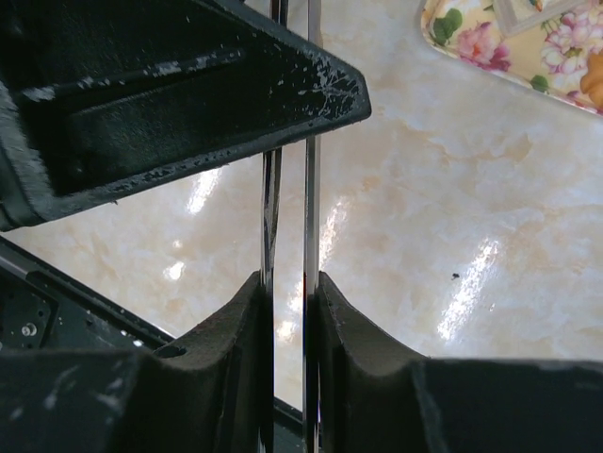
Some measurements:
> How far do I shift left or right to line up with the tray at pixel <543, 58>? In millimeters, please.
177 to the right
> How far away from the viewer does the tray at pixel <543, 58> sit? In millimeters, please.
261
